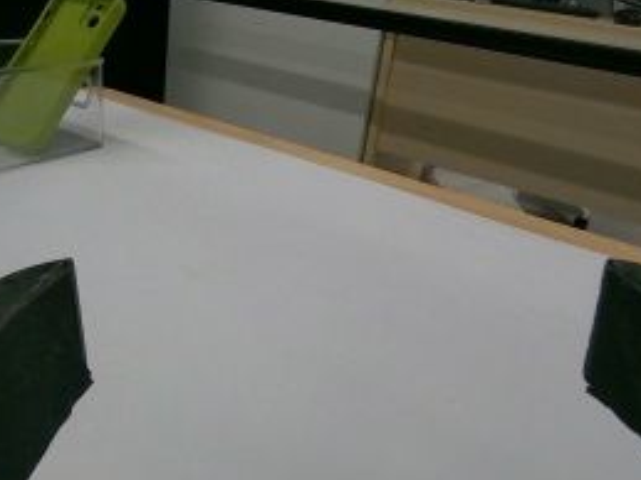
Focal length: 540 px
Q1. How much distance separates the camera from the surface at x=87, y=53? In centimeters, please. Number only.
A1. 42.5

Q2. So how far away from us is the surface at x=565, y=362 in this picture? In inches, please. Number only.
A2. 10.9

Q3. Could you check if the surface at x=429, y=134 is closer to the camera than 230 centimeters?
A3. yes

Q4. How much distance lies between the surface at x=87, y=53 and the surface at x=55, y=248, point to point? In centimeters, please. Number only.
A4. 20.5

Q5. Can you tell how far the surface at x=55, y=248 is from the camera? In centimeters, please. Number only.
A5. 29.8

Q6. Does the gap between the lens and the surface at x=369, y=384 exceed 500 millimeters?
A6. no

